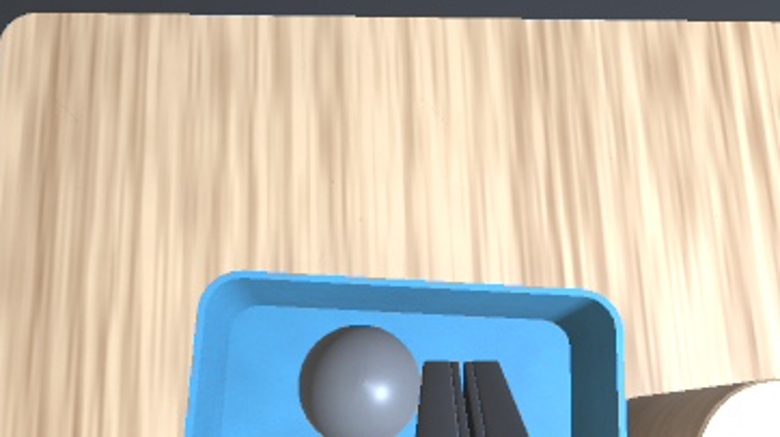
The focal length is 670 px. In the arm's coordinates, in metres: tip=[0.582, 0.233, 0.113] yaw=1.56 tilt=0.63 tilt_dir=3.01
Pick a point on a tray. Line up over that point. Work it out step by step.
Tray: at (438, 321)
Where the gripper would land, going straight down: (412, 414)
Error right in the image ~ 0.014 m
Error up in the image ~ 0.037 m
Image right, in the arm's axes = (cos(yaw), sin(yaw)) = (cos(1.56), sin(1.56)) = (0.011, 1.000)
Image up, in the arm's axes = (-sin(yaw), cos(yaw)) = (-1.000, 0.011)
Move = error right * image right + error up * image up = 0.014 * (0.011, 1.000) + 0.037 * (-1.000, 0.011) = (-0.037, 0.014) m
New position = tip + move = (0.582, 0.233) + (-0.037, 0.014) = (0.545, 0.247) m
Length of the move = sqrt((-0.037)**2 + 0.014**2) = 0.040 m
Lined up already (within 0.02 m)? 0.040 >= 0.02, so no
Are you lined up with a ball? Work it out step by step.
Ball: at (358, 386)
Where the gripper would land, going straight down: (412, 414)
Error right in the image ~ -0.018 m
Error up in the image ~ 0.009 m
Image right, in the arm's axes = (cos(yaw), sin(yaw)) = (cos(1.56), sin(1.56)) = (0.011, 1.000)
Image up, in the arm's axes = (-sin(yaw), cos(yaw)) = (-1.000, 0.011)
Move = error right * image right + error up * image up = -0.018 * (0.011, 1.000) + 0.009 * (-1.000, 0.011) = (-0.009, -0.018) m
New position = tip + move = (0.582, 0.233) + (-0.009, -0.018) = (0.573, 0.215) m
Length of the move = sqrt((-0.009)**2 + (-0.018)**2) = 0.02012 m
Lined up (within 0.02 m)? 0.02012 >= 0.02, so no
